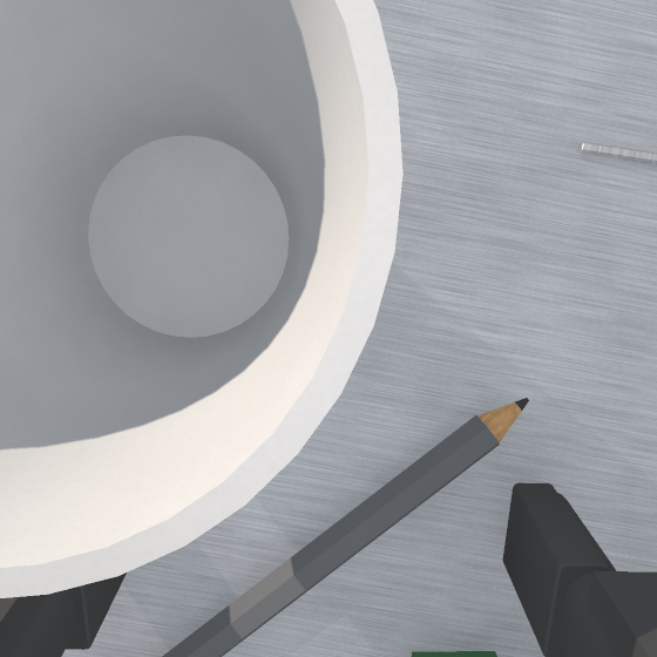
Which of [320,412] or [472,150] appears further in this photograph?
[472,150]

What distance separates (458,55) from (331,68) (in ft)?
0.317

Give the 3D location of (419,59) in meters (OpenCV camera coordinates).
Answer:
(0.023, -0.067, 0.137)

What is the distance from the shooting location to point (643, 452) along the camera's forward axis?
148 millimetres

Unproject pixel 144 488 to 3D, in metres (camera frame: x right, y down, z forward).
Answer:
(-0.020, 0.018, 0.061)

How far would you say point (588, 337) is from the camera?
0.144m

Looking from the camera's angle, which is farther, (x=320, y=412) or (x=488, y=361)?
(x=488, y=361)

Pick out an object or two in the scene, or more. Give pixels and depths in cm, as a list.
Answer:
- cup [178, 262]: 13.7 cm
- pencil [351, 534]: 13.9 cm

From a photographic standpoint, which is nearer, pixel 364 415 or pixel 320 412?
pixel 320 412

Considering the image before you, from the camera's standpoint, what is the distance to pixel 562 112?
139 millimetres

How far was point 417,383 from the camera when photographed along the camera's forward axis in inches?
5.70

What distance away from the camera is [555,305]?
144mm

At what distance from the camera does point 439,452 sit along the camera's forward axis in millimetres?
140

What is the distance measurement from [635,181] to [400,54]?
68 mm

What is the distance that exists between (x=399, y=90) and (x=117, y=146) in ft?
0.227

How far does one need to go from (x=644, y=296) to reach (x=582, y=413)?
34mm

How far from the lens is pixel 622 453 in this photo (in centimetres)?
14.8

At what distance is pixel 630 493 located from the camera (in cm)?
14.9
